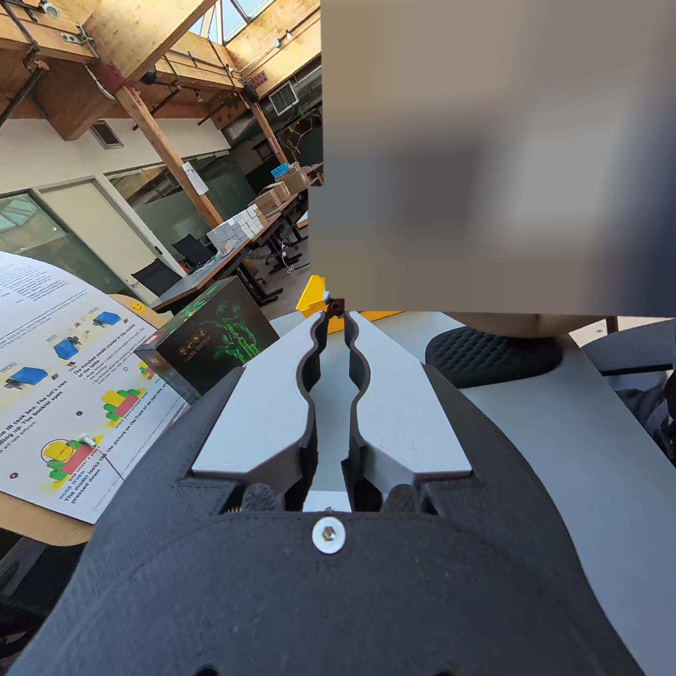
lens-to-table @ (548, 420) distance: 34.1 cm
the spot at pixel (62, 611) depth estimate: 4.5 cm
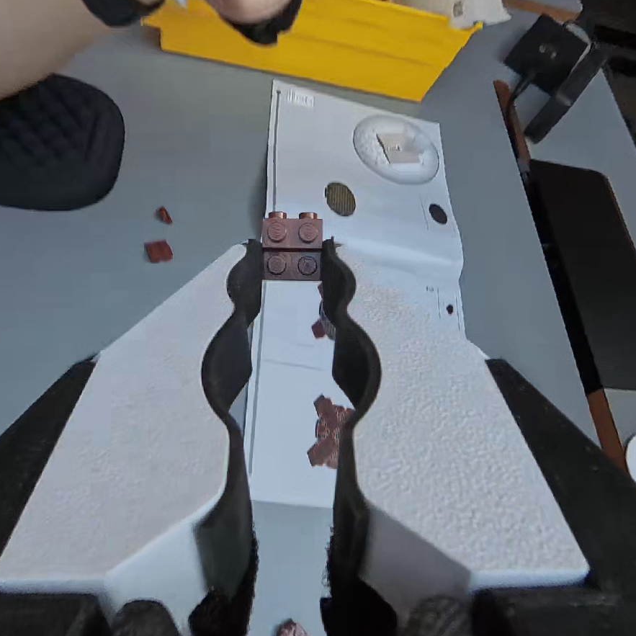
lens-to-table @ (42, 312) distance: 38.1 cm
the yellow bin @ (328, 39) depth estimate: 51.9 cm
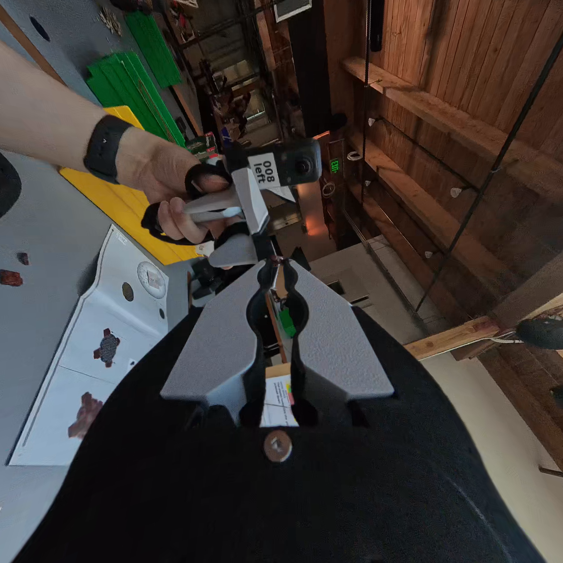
lens-to-spot at pixel (531, 349) distance: 290.8 cm
the instruction sheet @ (91, 335) depth estimate: 33.3 cm
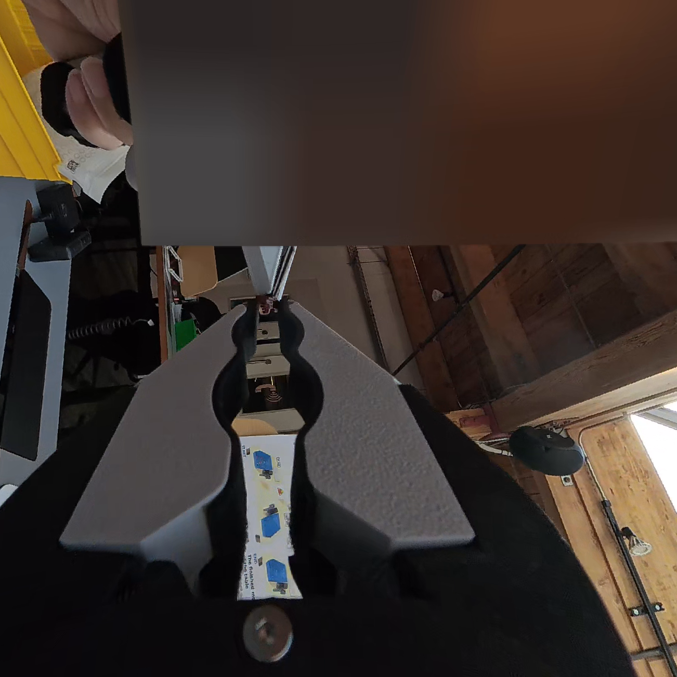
lens-to-spot at pixel (27, 343) distance: 52.2 cm
the spot at pixel (669, 383) depth estimate: 236.0 cm
